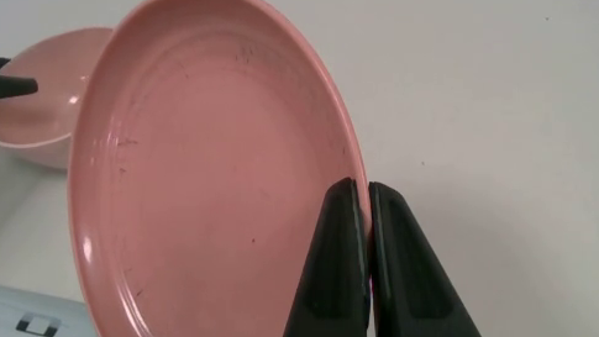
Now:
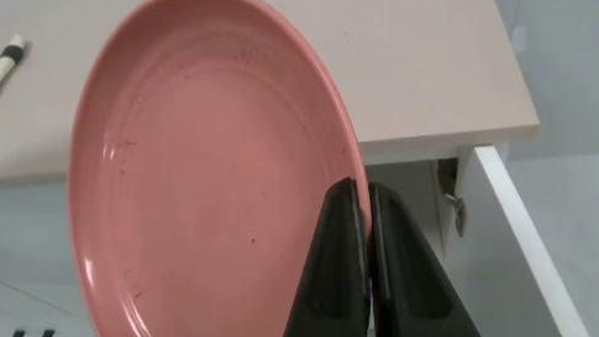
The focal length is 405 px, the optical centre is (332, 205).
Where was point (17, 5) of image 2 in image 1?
[48, 3]
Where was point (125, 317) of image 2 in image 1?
moved
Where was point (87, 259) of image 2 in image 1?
moved
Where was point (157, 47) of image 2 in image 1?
moved
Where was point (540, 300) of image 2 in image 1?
out of view
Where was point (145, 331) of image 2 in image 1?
moved
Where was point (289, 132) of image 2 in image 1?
moved
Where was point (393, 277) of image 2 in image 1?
on the gripper
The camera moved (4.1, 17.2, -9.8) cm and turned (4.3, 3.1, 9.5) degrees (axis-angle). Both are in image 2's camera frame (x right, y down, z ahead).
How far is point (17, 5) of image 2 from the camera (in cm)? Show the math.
Match in image 1: (48, 3)
Lens distortion: small
Without the rotation = (48, 3) rotated by (-4.3, -3.1, -9.5) degrees = (-4, 83)
Disparity in y = 83 − 5 = 78 px
Pixels from centre = 83 − 205 = -122 px
Depth = (focal length × move down − pixels from centre × move ahead) / disparity = (405 × 17.2 − (-122) × (-9.8)) / 78 = (6966 − 1195.6) / 78 = 5770.4 / 78 = 74.0 cm
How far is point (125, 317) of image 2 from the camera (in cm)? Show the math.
Match in image 1: it moved, so can't triangulate
Depth ≈ 19.3 cm
